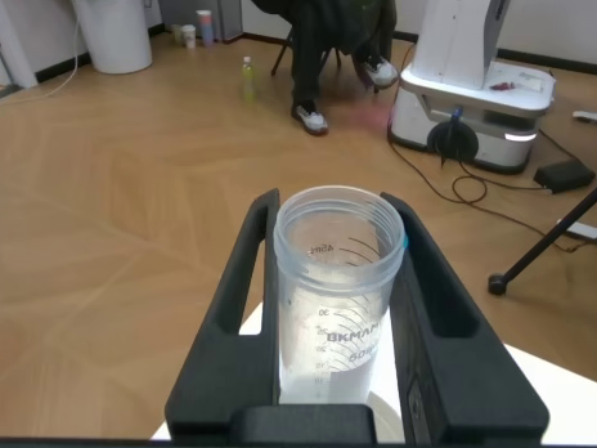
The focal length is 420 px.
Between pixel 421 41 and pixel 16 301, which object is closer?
pixel 16 301

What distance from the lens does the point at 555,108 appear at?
2.162 metres

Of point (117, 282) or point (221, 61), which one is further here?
point (221, 61)

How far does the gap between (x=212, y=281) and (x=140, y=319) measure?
0.738 feet

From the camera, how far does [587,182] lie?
64.95 inches

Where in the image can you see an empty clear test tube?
(336, 303)

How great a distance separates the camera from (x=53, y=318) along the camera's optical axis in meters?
1.127

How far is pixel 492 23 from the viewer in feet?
4.787

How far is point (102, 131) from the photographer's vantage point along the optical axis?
189.6cm

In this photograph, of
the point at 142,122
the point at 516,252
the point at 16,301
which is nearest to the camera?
the point at 16,301

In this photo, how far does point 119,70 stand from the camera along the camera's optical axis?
2.387 m

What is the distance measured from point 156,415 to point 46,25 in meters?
2.295

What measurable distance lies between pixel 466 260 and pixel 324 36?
3.456 feet

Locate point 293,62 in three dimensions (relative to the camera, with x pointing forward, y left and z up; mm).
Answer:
(1805, 20, 702)

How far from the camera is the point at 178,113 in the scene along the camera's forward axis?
202.6 cm

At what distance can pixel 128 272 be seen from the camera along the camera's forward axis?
1259 mm

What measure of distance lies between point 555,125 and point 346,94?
3.387 ft

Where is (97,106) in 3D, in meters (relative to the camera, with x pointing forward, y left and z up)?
(2.087, 1.024, 0.598)
